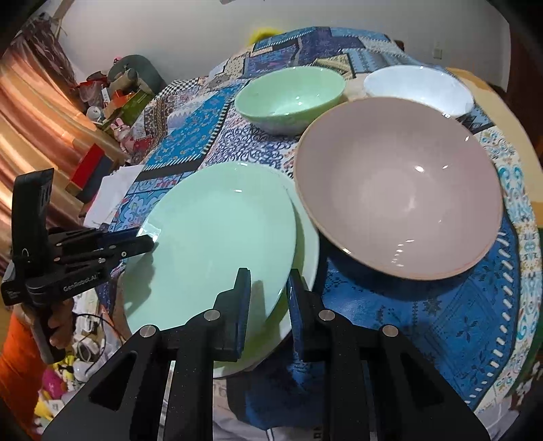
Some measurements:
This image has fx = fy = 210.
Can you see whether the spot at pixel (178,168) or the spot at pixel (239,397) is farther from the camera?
the spot at pixel (178,168)
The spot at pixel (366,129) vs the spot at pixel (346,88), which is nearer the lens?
the spot at pixel (366,129)
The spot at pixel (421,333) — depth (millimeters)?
90 millimeters
